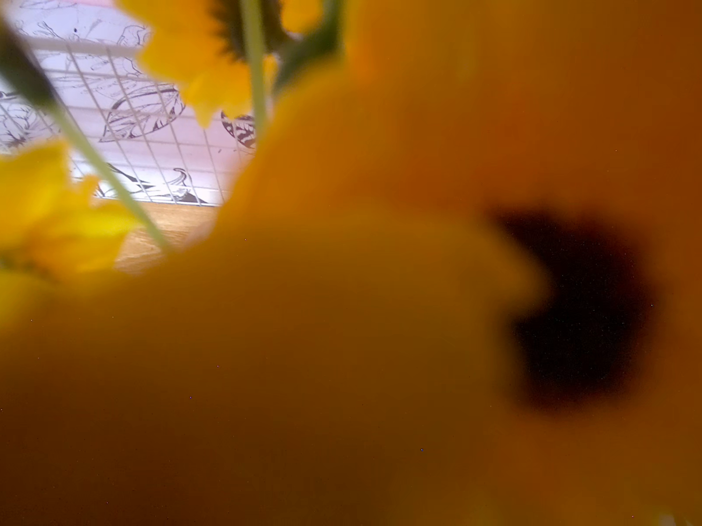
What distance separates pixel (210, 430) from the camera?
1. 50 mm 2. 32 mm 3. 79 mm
2. 32 mm
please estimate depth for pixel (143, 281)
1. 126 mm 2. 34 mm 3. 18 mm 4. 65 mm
2. 34 mm
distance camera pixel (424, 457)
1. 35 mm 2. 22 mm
1. 35 mm
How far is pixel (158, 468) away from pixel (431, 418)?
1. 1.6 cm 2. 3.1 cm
2. 3.1 cm
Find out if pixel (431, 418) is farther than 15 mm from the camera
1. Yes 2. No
1. Yes
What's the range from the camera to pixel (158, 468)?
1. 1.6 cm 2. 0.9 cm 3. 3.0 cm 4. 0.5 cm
3. 3.0 cm
